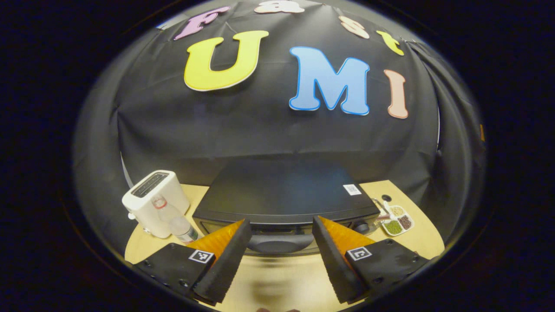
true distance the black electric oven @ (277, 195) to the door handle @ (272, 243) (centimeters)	11.4
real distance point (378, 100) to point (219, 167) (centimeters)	78.1
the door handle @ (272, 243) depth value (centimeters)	14.9
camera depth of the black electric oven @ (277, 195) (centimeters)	25.2
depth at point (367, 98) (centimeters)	44.7
